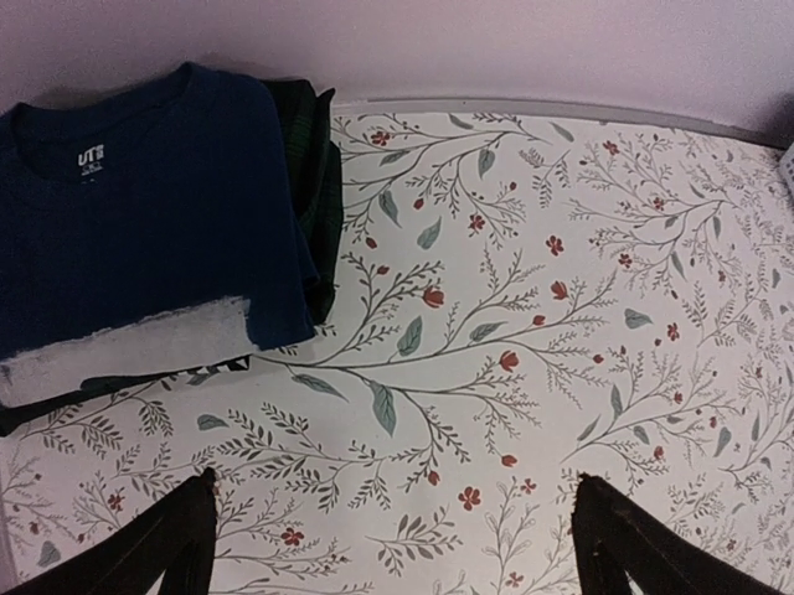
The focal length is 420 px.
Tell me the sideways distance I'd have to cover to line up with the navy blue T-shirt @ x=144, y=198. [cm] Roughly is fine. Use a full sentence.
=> The left-right offset of the navy blue T-shirt @ x=144, y=198 with respect to the end effector is 15 cm left.
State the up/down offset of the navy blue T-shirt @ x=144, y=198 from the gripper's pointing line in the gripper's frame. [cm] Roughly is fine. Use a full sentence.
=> Relative to where the jaws point in the wrist view, the navy blue T-shirt @ x=144, y=198 is 4 cm up.
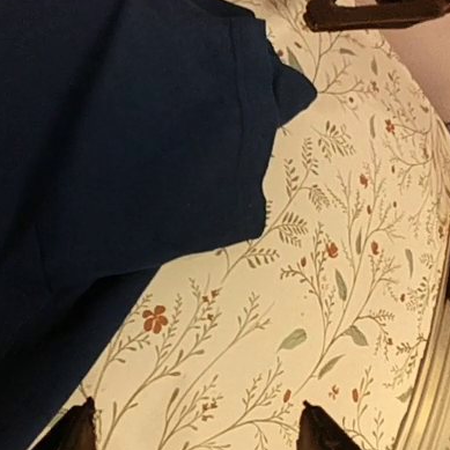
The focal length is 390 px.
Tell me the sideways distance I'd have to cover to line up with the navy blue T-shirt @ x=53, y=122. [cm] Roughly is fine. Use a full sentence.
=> The left-right offset of the navy blue T-shirt @ x=53, y=122 with respect to the end effector is 7 cm left.
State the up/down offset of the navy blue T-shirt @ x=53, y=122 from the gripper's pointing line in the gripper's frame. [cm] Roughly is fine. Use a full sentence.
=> Relative to where the jaws point in the wrist view, the navy blue T-shirt @ x=53, y=122 is 6 cm up.
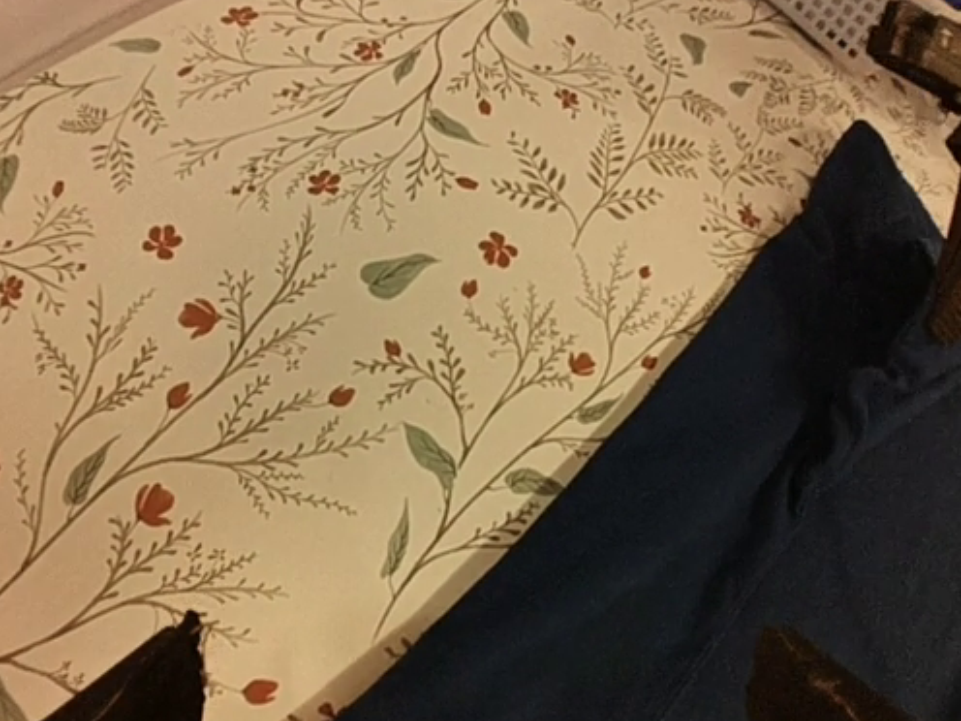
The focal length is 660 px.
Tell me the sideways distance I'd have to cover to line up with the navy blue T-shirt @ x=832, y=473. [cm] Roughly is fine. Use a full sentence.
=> The left-right offset of the navy blue T-shirt @ x=832, y=473 with respect to the end effector is 16 cm right.
